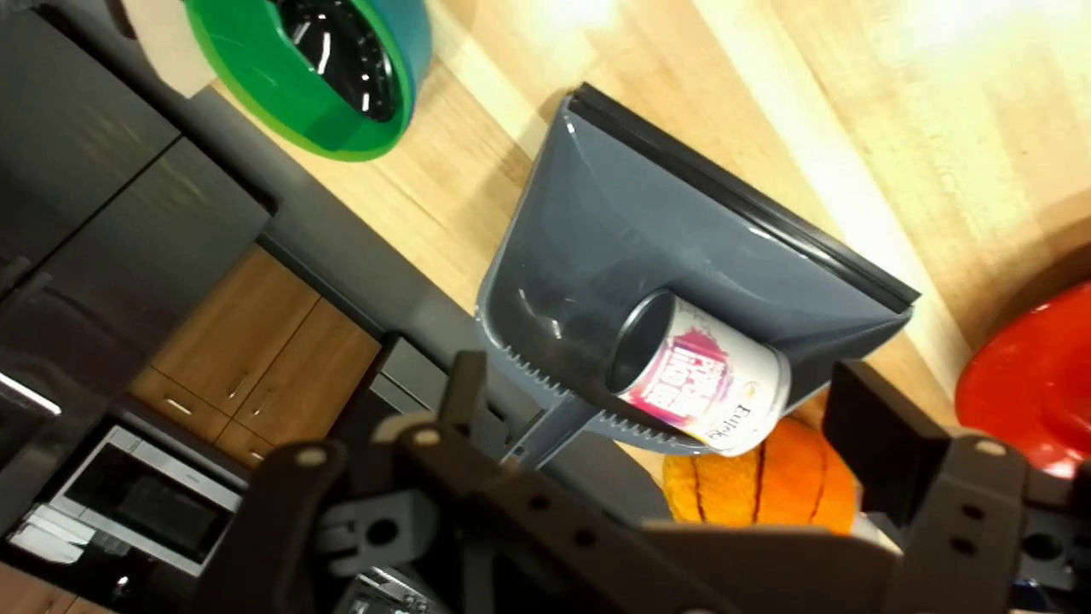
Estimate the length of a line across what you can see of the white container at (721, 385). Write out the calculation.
True size ≈ 7.2 cm
Edge pixels: (672, 427), (729, 326)
Size in pixels = √((729 − 672)² + (427 − 326)²) = 116 px
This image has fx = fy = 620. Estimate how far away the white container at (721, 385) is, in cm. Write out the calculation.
Distance from the camera = focal length × true size ÷ size in pixels = 620 × 7.2 ÷ 116 = 38.5 cm
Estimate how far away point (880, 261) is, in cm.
35.2
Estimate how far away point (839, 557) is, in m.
0.090
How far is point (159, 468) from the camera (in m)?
2.095
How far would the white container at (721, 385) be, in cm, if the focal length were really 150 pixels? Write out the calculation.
Distance from the camera = focal length × true size ÷ size in pixels = 150 × 7.2 ÷ 116 = 9.3 cm
